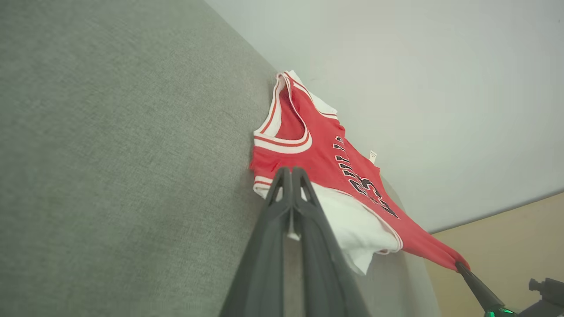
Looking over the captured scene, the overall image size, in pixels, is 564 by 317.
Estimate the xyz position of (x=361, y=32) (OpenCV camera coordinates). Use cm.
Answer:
(21.1, -35.7, 55.2)

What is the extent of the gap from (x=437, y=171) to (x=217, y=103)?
1034 mm

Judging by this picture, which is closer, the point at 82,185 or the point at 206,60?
the point at 82,185

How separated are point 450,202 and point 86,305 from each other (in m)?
1.402

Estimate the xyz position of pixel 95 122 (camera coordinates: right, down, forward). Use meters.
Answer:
(-0.129, -0.031, 0.143)

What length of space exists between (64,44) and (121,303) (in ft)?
0.614

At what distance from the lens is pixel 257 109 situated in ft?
0.949

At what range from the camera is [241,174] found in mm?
216

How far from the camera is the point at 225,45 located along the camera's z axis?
318 mm

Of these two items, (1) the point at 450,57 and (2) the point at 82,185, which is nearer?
(2) the point at 82,185

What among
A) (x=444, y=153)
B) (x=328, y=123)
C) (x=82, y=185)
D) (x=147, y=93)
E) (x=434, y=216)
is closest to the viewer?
(x=82, y=185)

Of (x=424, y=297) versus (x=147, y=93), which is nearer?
(x=147, y=93)

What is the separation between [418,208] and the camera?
1.130 metres

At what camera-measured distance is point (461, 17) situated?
0.513m

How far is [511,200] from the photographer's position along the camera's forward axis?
3.532 ft

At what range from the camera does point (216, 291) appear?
0.160 m

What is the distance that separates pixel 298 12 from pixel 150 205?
57.6 centimetres

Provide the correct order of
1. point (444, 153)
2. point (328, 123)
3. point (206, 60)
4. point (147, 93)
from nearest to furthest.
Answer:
point (147, 93), point (206, 60), point (328, 123), point (444, 153)

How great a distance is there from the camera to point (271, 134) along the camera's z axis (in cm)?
27.4

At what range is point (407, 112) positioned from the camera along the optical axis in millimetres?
717

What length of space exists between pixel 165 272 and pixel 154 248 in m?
0.018

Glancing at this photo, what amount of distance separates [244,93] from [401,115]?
647 millimetres

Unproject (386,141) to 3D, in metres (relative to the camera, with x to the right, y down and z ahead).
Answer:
(0.403, -0.097, 0.811)
